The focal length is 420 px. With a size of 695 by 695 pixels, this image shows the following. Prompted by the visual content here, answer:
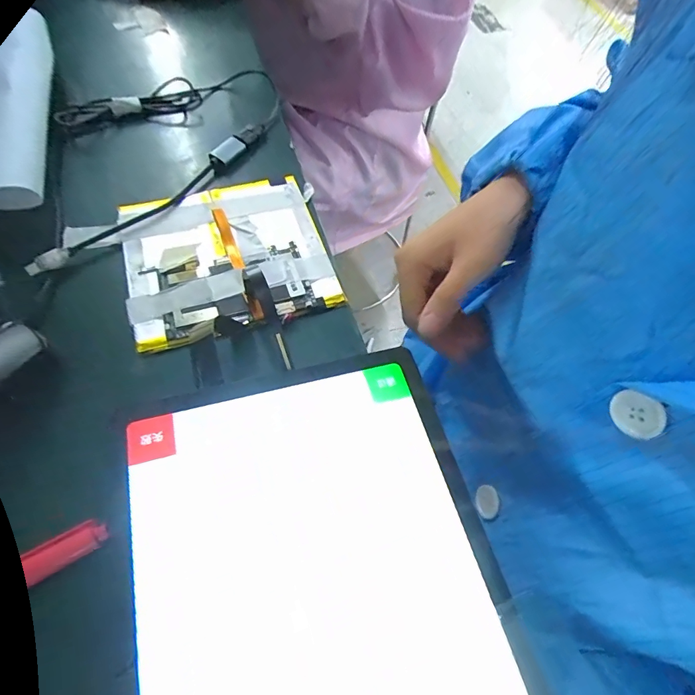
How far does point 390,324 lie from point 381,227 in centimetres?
29.4

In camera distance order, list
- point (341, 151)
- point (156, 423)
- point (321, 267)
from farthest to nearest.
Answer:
point (341, 151)
point (321, 267)
point (156, 423)

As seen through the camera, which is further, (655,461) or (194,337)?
(194,337)

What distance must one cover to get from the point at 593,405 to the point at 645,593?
0.074m

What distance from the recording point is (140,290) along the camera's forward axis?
0.265m

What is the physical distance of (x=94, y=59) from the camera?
1.380 feet

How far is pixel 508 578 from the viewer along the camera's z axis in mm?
228

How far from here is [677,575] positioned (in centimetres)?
15.8

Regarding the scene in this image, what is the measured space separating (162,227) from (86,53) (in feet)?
0.904

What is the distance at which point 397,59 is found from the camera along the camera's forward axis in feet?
1.552

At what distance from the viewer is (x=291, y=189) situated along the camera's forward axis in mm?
320

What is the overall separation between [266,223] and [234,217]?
2.4 cm

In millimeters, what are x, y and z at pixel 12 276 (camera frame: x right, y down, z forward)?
(-218, -46, 274)

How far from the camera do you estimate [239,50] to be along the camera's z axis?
19.46 inches

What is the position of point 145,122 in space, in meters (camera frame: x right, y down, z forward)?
(-0.172, -0.192, 0.359)

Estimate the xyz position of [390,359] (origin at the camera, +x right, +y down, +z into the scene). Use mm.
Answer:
(23, 7, 224)

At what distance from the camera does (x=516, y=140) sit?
0.881 ft

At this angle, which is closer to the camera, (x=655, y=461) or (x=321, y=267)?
(x=655, y=461)

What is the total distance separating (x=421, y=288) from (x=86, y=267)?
0.721 ft

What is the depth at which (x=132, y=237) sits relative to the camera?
284mm

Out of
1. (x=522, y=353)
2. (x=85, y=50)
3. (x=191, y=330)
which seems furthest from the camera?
(x=85, y=50)

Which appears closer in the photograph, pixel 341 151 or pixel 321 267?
pixel 321 267

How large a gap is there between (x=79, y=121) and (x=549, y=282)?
14.76 inches
